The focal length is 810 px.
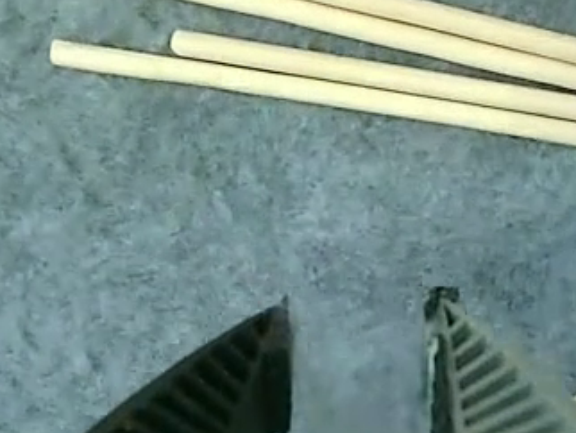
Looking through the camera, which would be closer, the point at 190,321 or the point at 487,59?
the point at 487,59

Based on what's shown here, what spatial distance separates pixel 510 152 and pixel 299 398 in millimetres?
92

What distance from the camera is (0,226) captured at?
0.683ft

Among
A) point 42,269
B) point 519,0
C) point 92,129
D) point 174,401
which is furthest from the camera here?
point 42,269

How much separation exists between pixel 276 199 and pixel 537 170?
2.46 inches

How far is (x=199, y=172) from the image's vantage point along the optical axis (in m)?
0.195

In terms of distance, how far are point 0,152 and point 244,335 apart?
101mm

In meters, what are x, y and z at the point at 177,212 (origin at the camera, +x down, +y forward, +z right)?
(-0.001, 0.201, -0.027)

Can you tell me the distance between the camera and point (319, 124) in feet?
0.609

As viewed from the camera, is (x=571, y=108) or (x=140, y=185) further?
(x=140, y=185)

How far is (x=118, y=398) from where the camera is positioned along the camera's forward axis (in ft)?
0.765

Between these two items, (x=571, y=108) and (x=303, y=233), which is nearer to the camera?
(x=571, y=108)

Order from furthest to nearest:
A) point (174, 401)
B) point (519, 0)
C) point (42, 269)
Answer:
point (42, 269) → point (519, 0) → point (174, 401)

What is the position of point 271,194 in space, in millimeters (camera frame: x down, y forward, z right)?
(-5, 196, -4)

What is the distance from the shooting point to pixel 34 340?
0.225 m

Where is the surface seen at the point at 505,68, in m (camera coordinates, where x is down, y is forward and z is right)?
(-0.032, 0.173, 0.047)

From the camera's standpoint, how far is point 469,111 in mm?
175

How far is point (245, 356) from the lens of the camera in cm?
12.3

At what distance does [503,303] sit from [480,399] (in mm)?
106

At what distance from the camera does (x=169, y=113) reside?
0.619ft

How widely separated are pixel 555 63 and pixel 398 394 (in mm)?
101

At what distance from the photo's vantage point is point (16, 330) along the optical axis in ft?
0.736
